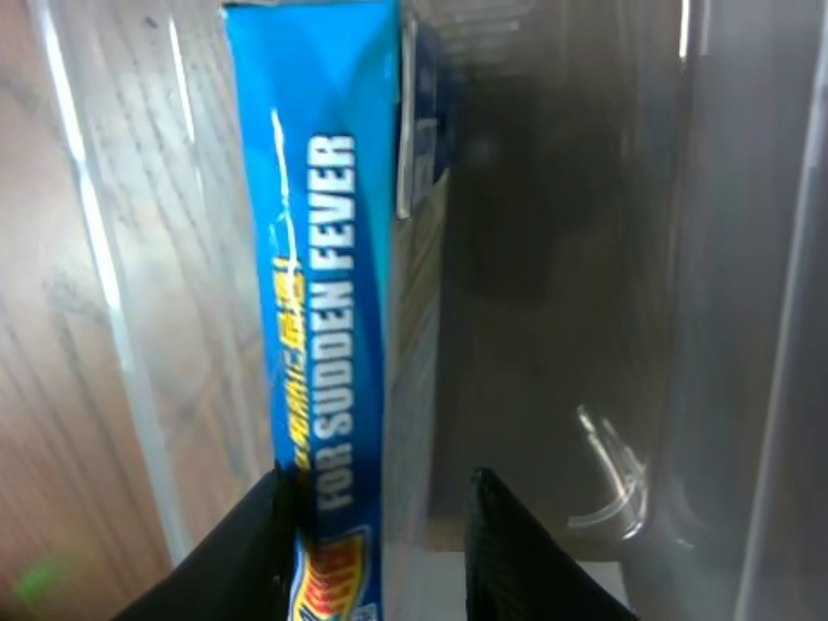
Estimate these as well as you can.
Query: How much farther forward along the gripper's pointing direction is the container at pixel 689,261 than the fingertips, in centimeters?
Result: about 9 cm
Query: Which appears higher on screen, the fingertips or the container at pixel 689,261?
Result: the container at pixel 689,261
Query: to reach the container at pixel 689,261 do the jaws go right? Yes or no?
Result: yes
